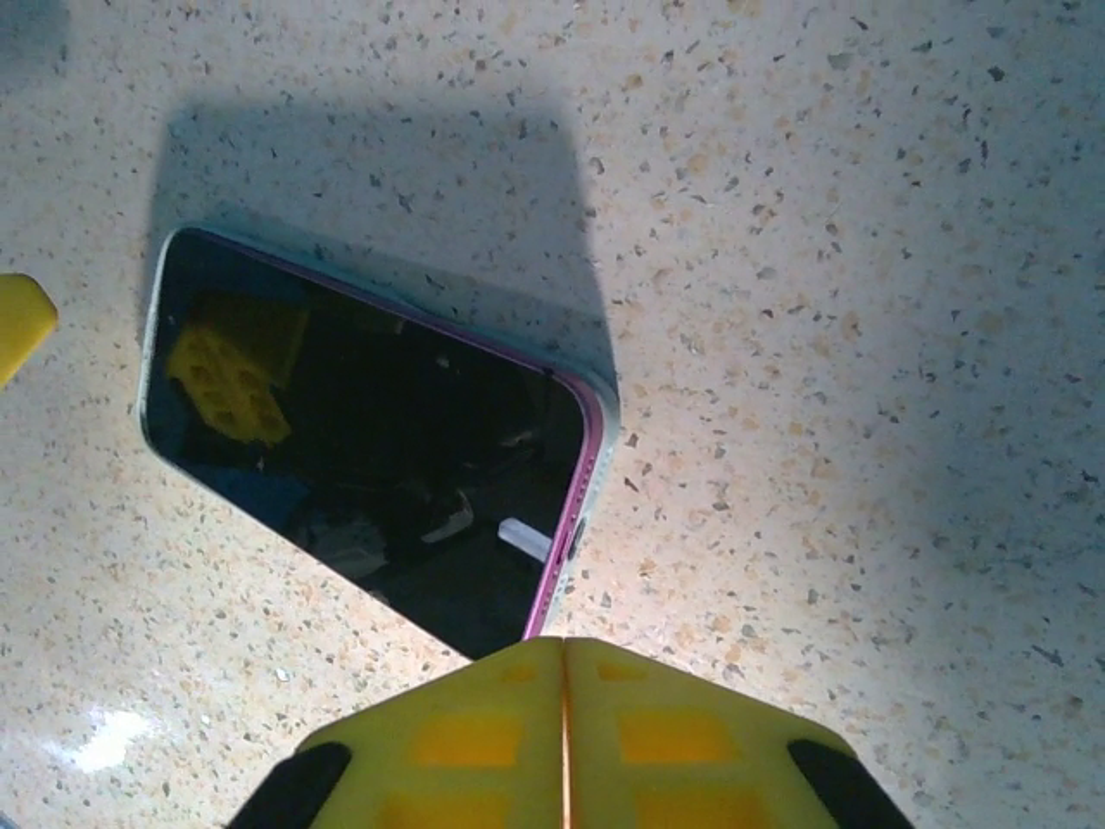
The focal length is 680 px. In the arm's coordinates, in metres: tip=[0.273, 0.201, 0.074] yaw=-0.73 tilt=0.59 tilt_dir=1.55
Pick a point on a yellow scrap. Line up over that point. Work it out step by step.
Yellow scrap: pixel (16, 322)
Where the gripper would land: (679, 567)
Error right in the image ≈ -0.164 m
Error up in the image ≈ 0.061 m
Image right, in the arm's axes = (cos(yaw), sin(yaw)) = (cos(-0.73), sin(-0.73)) = (0.745, -0.667)
Image up, in the arm's axes = (-sin(yaw), cos(yaw)) = (0.667, 0.745)
Move = error right * image right + error up * image up = -0.164 * (0.745, -0.667) + 0.061 * (0.667, 0.745) = (-0.081, 0.155) m
New position = tip + move = (0.273, 0.201) + (-0.081, 0.155) = (0.192, 0.356) m
Length of the move = sqrt((-0.081)^2 + 0.155^2) = 0.175 m
Lined up before moving (within 0.02 m)? 0.175 >= 0.02, so no
